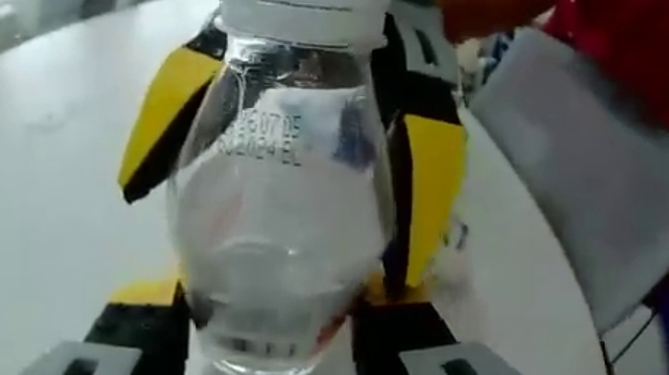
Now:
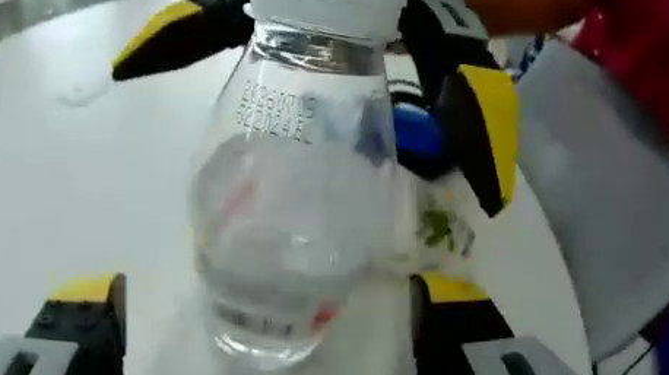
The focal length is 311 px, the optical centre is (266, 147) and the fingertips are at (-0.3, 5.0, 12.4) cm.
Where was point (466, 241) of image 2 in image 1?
[460, 235]
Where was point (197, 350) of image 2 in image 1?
out of view
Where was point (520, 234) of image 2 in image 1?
[513, 218]
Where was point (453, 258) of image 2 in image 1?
[448, 253]
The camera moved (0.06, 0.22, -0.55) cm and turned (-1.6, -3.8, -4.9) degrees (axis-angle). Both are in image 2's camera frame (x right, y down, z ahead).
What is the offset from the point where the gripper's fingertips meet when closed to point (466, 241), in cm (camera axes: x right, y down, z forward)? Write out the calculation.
Match in image 1: (460, 235)
Lens distortion: too large to triangulate
Depth ≈ 14.7 cm
Right of the camera ≈ 11.6 cm
Down from the camera ≈ 5.4 cm
From the fingertips = (right, down, depth) − fingertips = (11.6, 5.4, 14.7) − (-0.3, 5.0, 12.4) = (11.9, 0.4, 2.3) cm
Between the fingers? no
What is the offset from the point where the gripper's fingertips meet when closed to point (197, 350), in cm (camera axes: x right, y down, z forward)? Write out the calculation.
Match in image 1: out of view, so can't triangulate
Depth ≈ 13.5 cm
Right of the camera ≈ -3.6 cm
Down from the camera ≈ 10.7 cm
From the fingertips = (right, down, depth) − fingertips = (-3.6, 10.7, 13.5) − (-0.3, 5.0, 12.4) = (-3.3, 5.7, 1.1) cm
Between the fingers? no
